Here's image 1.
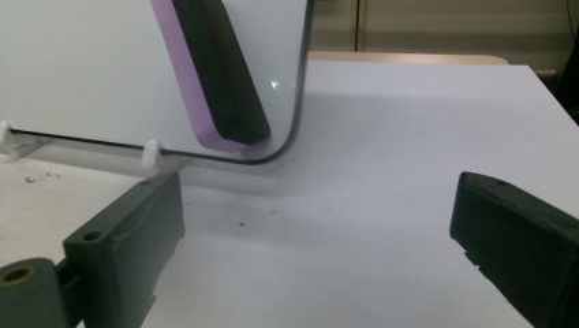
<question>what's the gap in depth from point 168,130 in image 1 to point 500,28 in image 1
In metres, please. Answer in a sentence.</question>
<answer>Along the optical axis, point 500,28 in image 1 is offset behind point 168,130 in image 1 by 1.047 m.</answer>
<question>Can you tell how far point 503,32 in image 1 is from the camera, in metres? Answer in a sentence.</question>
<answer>The camera sees point 503,32 in image 1 at a depth of 1.274 m.</answer>
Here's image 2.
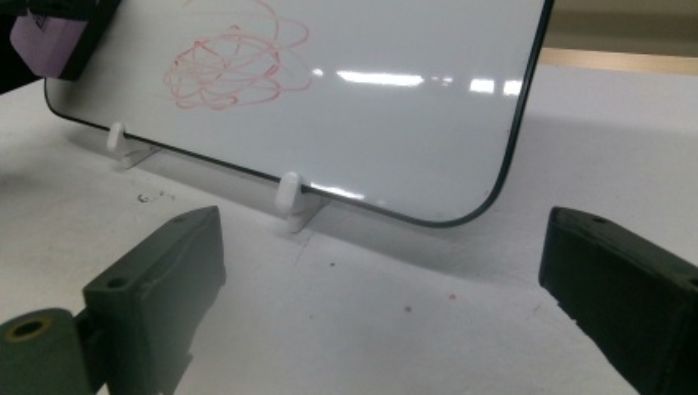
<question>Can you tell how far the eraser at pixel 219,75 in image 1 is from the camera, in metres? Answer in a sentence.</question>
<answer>The eraser at pixel 219,75 in image 1 lies at roughly 0.157 m from the camera.</answer>
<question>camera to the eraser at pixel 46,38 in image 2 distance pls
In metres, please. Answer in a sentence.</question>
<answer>The photo places the eraser at pixel 46,38 in image 2 at a depth of 0.269 m.</answer>
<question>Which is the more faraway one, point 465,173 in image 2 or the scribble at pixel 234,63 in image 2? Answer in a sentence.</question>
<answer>Comparing the scribble at pixel 234,63 in image 2 and point 465,173 in image 2, the more distant object is the scribble at pixel 234,63 in image 2.</answer>
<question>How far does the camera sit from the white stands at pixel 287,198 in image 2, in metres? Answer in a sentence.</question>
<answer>The range from the camera to the white stands at pixel 287,198 in image 2 is 0.197 m.</answer>
